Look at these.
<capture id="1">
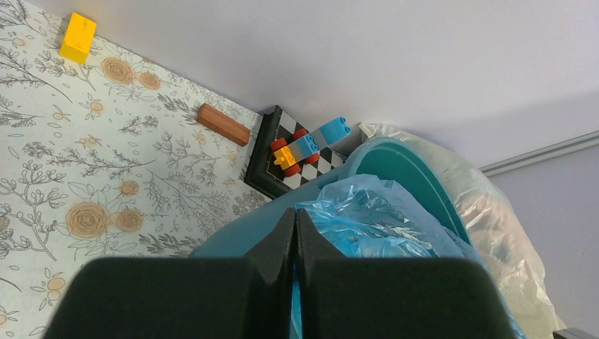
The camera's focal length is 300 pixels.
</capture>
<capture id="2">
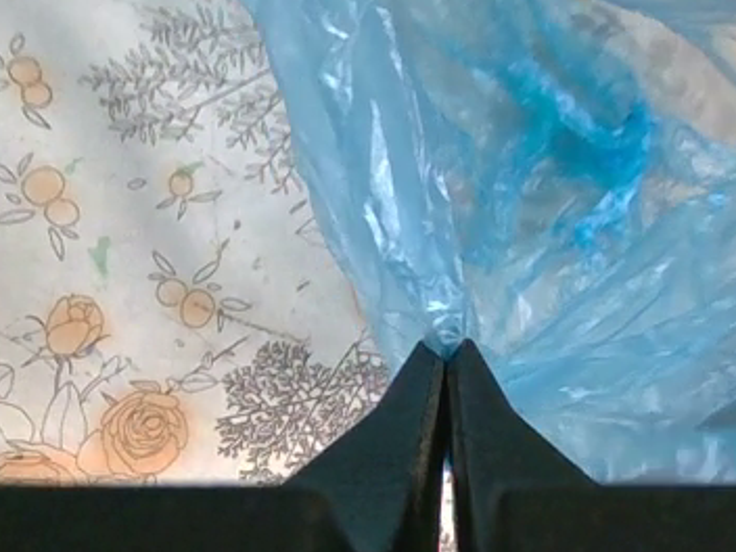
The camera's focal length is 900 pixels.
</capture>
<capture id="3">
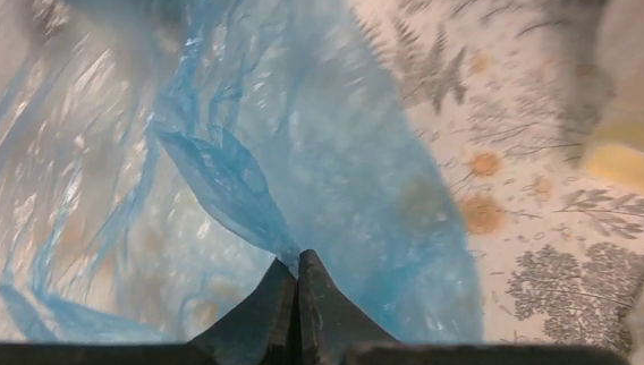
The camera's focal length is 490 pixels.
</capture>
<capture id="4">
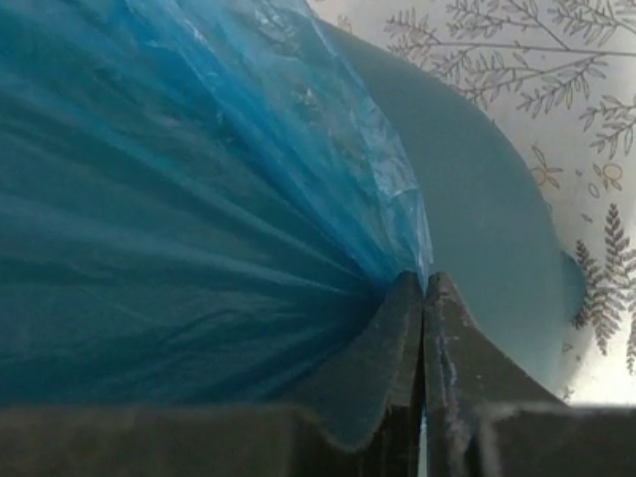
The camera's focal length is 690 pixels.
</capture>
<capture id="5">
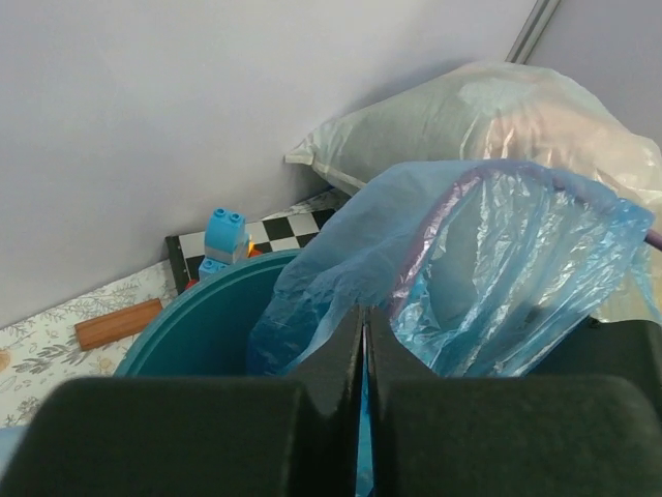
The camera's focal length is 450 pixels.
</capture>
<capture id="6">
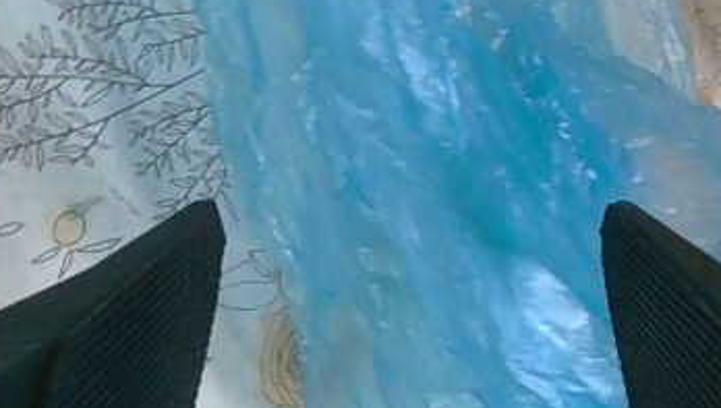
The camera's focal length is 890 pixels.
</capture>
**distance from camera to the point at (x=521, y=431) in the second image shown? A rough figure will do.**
10 cm

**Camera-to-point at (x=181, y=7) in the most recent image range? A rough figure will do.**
24 cm

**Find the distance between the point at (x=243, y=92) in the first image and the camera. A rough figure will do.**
52 cm

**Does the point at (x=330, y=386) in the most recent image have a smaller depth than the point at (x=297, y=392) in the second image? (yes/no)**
yes

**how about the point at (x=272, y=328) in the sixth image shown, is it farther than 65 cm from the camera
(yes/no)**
no

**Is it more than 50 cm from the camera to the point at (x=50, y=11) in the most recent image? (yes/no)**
no

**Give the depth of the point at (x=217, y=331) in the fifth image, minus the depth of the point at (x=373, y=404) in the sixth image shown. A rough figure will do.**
8 cm

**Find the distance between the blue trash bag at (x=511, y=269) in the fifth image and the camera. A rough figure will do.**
16 cm

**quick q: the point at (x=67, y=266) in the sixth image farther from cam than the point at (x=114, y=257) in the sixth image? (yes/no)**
yes

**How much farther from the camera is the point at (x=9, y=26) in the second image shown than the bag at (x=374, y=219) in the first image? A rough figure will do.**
11 cm

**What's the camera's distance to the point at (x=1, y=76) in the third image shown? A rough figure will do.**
41 cm

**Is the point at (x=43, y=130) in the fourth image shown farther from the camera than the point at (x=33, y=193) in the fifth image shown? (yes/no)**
no

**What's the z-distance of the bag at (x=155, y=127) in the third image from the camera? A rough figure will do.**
39 cm

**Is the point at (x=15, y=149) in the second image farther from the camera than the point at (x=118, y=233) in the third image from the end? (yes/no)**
yes

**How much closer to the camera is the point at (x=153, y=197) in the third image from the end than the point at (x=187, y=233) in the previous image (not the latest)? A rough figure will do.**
45 cm

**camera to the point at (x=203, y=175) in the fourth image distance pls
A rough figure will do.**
14 cm

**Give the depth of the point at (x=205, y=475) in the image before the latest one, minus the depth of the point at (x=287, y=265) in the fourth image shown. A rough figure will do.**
-11 cm

